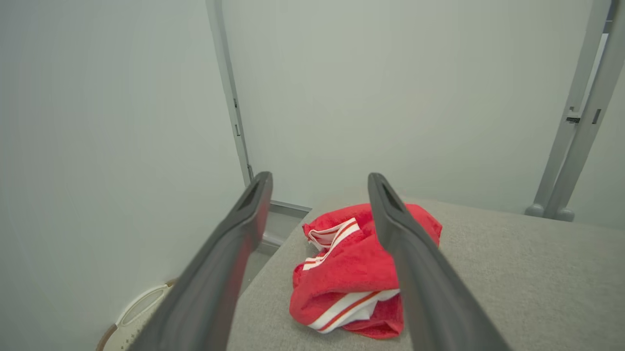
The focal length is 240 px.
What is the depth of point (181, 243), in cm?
59.3
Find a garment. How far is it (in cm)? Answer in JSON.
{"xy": [348, 273], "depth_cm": 22.5}
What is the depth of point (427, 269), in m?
0.064
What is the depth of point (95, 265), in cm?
42.9
